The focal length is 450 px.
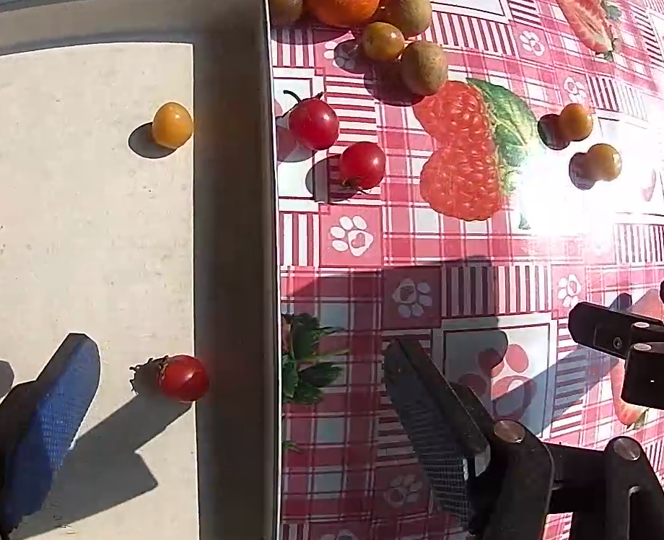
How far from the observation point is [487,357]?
215 mm

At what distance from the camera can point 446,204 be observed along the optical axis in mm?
217

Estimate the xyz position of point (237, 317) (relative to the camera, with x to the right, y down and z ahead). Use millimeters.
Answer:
(-40, 21, 189)

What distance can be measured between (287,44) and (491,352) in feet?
0.62

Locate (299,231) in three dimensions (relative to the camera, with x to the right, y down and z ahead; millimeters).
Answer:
(-15, -17, 201)

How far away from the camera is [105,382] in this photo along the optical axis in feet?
0.57

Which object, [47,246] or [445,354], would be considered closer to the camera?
[47,246]

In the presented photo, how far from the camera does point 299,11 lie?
0.640 ft

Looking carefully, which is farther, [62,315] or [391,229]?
[391,229]

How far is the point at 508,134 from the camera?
0.748 ft

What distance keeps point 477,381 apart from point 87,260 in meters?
0.20

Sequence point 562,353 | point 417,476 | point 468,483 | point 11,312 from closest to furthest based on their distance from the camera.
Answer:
point 468,483, point 11,312, point 417,476, point 562,353

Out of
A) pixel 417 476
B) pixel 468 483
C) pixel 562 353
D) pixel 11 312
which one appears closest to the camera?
pixel 468 483

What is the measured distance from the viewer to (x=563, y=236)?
23.1 cm

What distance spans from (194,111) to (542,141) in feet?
0.64

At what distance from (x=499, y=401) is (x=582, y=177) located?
138 millimetres

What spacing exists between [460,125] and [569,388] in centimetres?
15.9

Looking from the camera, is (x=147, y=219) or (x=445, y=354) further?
(x=445, y=354)

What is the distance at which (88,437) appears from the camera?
171 millimetres

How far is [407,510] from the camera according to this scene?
20.1 cm

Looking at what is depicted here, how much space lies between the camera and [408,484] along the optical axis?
0.663 ft

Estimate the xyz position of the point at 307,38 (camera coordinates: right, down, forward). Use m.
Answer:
(-0.009, -0.120, 0.211)

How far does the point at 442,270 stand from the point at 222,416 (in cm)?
12.2
